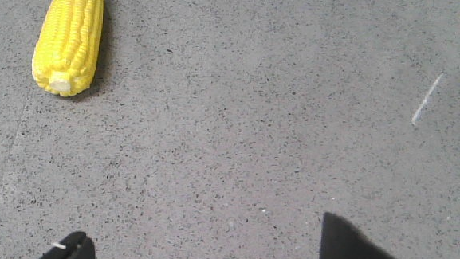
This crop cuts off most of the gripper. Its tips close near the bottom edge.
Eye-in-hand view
- Tell me the sideways distance I'd have to cover to line up with the corn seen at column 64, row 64.
A) 0.11 m to the right
B) 0.11 m to the left
- B
- Given the wrist camera frame, should the end effector be moved up or down to point directly at the corn?
A) down
B) up
- B
